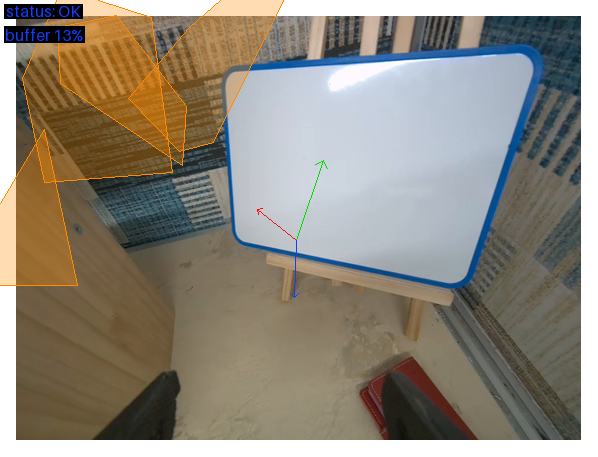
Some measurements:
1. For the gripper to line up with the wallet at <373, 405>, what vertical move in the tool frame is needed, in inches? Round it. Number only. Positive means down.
8
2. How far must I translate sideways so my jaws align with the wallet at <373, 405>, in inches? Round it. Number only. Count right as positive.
4
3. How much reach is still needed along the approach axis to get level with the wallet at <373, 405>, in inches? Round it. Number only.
5
